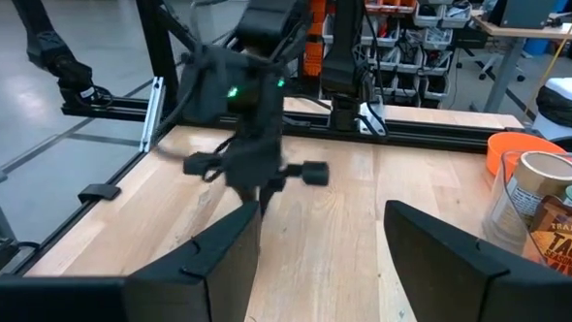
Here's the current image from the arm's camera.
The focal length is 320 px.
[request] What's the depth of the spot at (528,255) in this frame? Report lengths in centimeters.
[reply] approximately 32.8 cm
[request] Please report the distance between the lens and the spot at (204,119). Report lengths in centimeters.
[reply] approximately 30.0 cm
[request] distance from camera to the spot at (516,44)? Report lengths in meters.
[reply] approximately 2.016 m
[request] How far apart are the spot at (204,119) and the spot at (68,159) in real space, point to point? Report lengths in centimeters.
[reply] approximately 219.5 cm
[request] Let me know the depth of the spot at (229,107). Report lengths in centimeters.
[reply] approximately 30.5 cm
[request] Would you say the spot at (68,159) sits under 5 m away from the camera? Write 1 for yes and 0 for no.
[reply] 1
